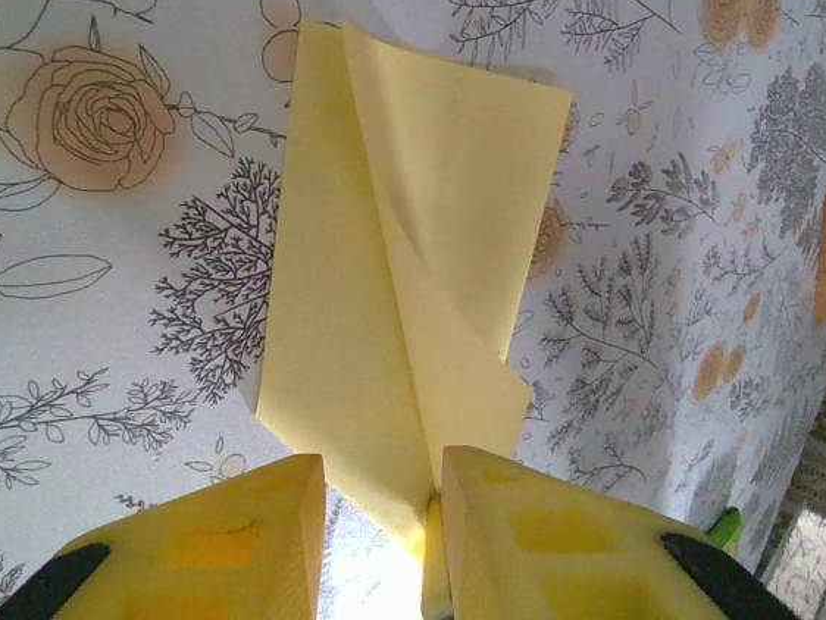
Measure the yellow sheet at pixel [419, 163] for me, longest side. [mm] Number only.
143
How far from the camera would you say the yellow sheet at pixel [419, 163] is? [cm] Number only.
15.8
